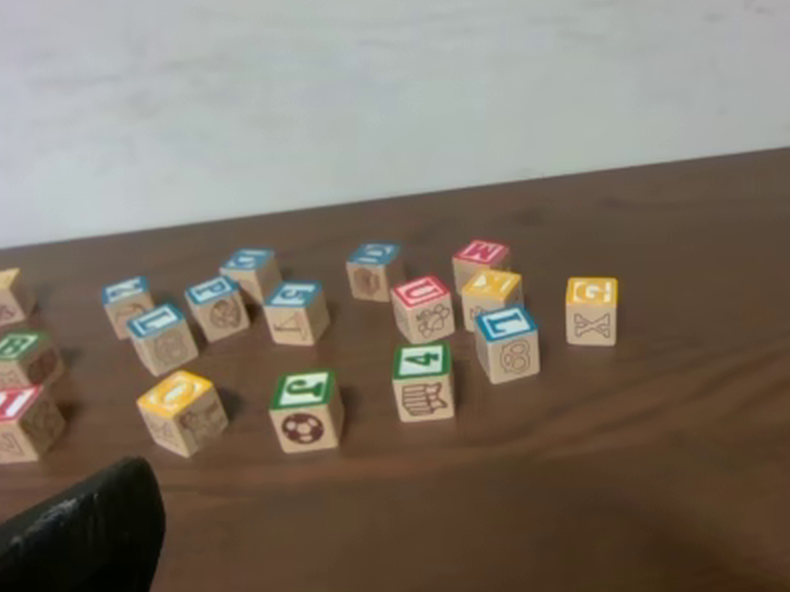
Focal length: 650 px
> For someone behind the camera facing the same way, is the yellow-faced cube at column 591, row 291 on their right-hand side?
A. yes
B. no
A.
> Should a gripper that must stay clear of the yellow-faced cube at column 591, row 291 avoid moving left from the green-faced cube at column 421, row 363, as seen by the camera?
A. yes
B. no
B.
